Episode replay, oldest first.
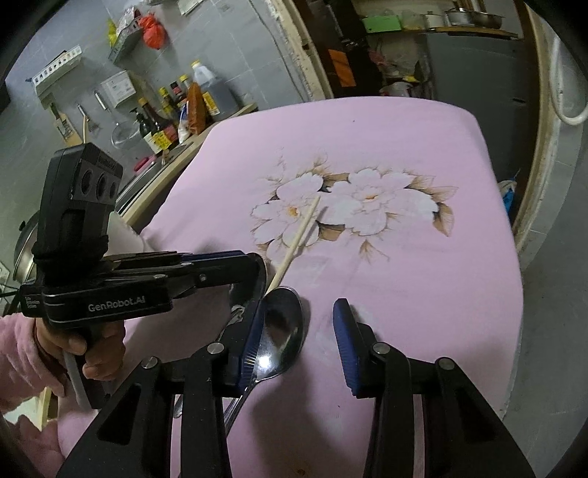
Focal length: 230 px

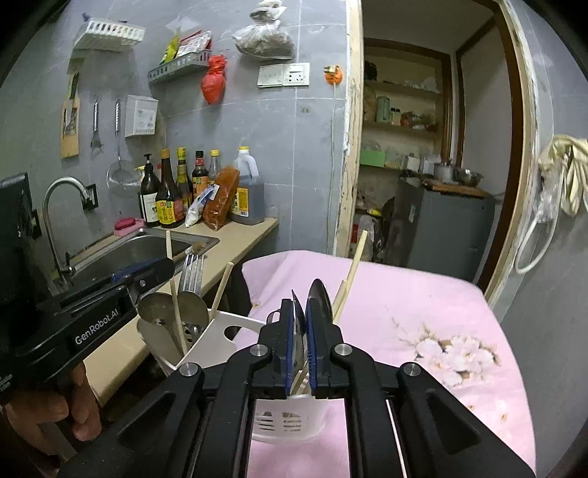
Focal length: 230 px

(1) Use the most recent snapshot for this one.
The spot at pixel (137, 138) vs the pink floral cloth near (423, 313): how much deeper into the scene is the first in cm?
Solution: 26.1 centimetres
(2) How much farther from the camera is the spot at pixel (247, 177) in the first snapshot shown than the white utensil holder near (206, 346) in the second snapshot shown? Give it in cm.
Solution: 10.9 centimetres
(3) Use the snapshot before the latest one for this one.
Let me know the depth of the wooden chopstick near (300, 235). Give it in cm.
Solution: 17.8 centimetres
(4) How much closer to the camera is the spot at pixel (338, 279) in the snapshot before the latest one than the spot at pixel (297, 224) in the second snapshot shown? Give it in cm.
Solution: 64.5 centimetres
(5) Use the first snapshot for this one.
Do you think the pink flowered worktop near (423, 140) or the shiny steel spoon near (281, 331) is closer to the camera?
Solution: the shiny steel spoon
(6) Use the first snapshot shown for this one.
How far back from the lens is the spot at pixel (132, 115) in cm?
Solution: 69.1 centimetres
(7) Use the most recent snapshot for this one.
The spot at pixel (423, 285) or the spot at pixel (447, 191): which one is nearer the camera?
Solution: the spot at pixel (423, 285)
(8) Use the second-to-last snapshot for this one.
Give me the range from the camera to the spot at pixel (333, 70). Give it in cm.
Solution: 56.2 centimetres
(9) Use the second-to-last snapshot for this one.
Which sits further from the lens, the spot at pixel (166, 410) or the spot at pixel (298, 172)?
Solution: the spot at pixel (298, 172)
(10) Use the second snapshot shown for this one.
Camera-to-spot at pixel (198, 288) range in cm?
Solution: 20.0 centimetres
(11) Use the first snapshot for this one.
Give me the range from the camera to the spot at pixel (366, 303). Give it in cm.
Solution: 12.3 centimetres
